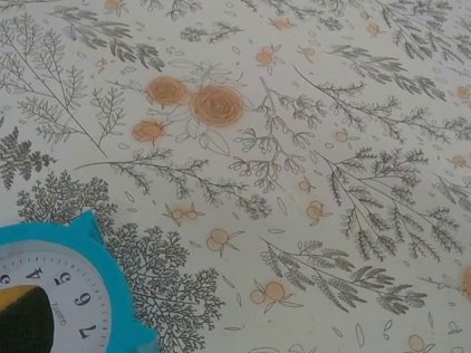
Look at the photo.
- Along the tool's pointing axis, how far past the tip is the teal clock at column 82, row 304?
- Around 0.095m to go.
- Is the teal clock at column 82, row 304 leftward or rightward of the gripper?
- Left!
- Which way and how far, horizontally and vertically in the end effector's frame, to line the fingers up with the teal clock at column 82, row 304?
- You'd move 0.090m to the left and 0.098m down.
